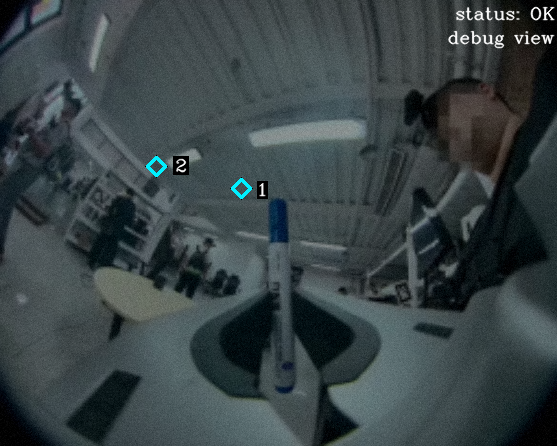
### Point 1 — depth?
10.1ft

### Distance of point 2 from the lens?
10.0ft

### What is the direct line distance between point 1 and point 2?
8.6ft

